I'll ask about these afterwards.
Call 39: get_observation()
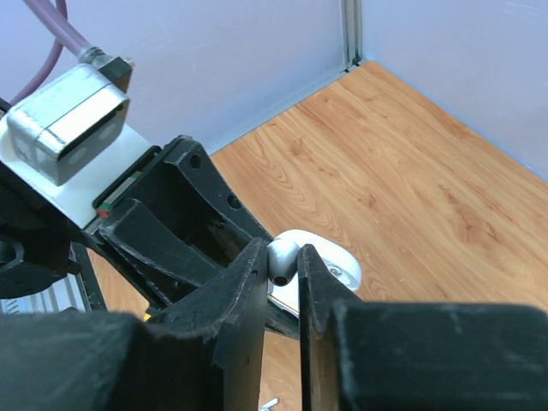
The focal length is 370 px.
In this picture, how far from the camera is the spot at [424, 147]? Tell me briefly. Somewhere near 65.7 centimeters.
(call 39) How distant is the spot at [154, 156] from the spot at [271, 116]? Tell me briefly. 65.8 centimeters or so.
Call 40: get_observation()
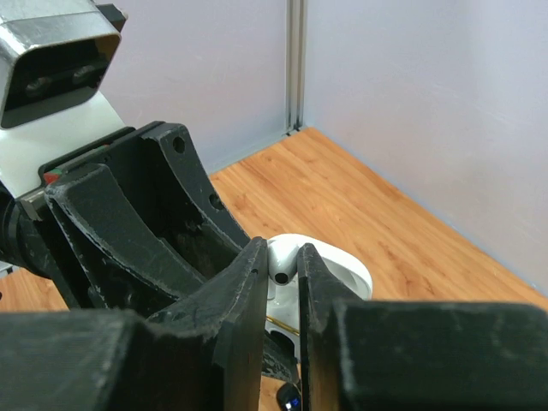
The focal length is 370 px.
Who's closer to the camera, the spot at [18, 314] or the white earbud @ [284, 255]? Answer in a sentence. That would be the spot at [18, 314].
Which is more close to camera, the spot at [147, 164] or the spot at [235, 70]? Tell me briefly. The spot at [147, 164].
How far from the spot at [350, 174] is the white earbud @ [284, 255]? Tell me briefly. Around 64.8 centimeters.
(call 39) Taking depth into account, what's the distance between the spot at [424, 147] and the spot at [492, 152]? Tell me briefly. Looks like 11.6 centimeters.
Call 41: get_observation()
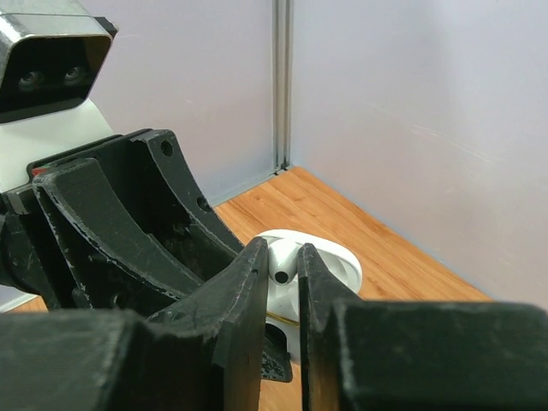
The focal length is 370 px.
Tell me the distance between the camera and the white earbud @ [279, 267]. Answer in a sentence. It's 14.6 centimeters away.
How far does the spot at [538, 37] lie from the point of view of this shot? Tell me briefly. Roughly 41.1 centimeters.
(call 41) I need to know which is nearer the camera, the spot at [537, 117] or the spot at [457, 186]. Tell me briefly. The spot at [537, 117], I think.
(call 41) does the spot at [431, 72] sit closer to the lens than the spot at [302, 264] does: nope
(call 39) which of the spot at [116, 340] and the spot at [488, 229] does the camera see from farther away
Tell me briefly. Farther: the spot at [488, 229]
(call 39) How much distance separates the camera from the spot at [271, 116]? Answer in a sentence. I'd say 84.1 centimeters.
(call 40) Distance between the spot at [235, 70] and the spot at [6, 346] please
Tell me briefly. Just about 76.5 centimeters.
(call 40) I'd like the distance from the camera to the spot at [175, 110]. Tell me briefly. 71.9 centimeters or so.
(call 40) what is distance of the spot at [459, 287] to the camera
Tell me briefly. About 58.6 centimeters from the camera.
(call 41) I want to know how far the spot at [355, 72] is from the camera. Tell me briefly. 65.0 centimeters from the camera.
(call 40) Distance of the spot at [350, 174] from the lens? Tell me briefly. Depth: 76.9 centimeters.
